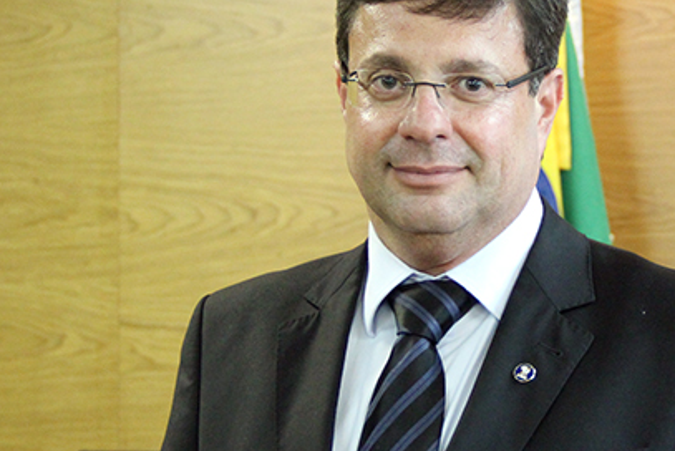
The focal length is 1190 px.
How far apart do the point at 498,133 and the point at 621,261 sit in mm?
231

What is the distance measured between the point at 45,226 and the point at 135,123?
413mm

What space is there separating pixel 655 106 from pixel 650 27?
0.72 feet

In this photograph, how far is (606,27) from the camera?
3.30 m

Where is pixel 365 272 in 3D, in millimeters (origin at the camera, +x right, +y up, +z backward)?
(39, -65, -1627)

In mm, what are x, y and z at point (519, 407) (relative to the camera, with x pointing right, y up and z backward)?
(212, -210, -1372)

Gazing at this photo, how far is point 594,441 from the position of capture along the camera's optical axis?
1325 mm

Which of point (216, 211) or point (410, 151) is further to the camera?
point (216, 211)

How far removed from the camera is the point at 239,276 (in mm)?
3499

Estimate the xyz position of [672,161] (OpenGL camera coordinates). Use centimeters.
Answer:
(93, 18, -326)

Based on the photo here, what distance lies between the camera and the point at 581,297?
1461mm

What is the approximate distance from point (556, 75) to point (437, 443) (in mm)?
509

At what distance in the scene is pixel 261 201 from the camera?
349 cm

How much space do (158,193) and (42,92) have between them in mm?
466

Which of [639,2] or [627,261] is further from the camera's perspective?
[639,2]

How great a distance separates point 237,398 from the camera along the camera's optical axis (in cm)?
159

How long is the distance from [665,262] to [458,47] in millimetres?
1992

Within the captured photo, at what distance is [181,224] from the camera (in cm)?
354

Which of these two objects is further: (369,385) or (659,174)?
(659,174)

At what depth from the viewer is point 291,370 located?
1570 millimetres

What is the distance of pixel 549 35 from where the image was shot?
1.53m
